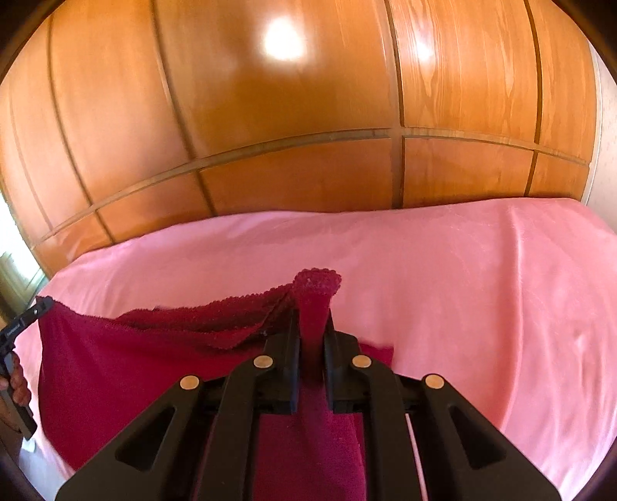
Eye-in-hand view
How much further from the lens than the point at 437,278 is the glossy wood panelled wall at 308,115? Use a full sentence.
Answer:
From the camera, the glossy wood panelled wall at 308,115 is more distant than the point at 437,278 by 73mm.
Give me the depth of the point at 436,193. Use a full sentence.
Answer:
The point at 436,193 has a depth from the camera of 419mm.
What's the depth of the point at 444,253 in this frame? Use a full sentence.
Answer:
The camera is separated from the point at 444,253 by 300mm.
